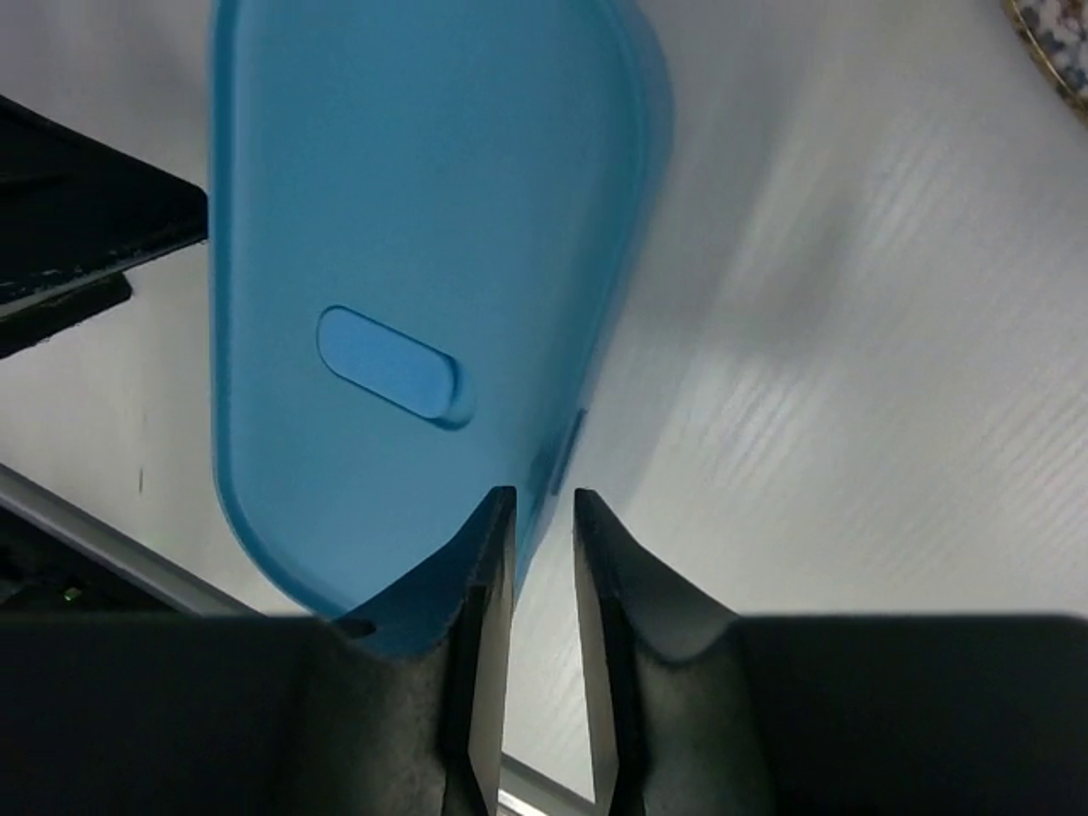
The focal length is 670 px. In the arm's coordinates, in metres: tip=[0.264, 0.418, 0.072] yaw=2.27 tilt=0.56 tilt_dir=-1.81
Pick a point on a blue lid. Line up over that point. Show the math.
Blue lid: pixel (436, 169)
Spot straight below the gripper: (615, 401)
Gap right in the image ≈ -0.027 m
Gap up in the image ≈ 0.069 m
Image right, in the arm's axes = (cos(yaw), sin(yaw)) = (cos(2.27), sin(2.27)) = (-0.644, 0.765)
Image up, in the arm's axes = (-sin(yaw), cos(yaw)) = (-0.765, -0.644)
Move = gap right × image right + gap up × image up = -0.027 × (-0.644, 0.765) + 0.069 × (-0.765, -0.644) = (-0.035, -0.065) m
New position = tip + move = (0.264, 0.418) + (-0.035, -0.065) = (0.229, 0.353) m
Length of the move = √((-0.035)² + (-0.065)²) = 0.074 m
Lined up before the move (within 0.02 m)? 0.074 ≥ 0.02, so no
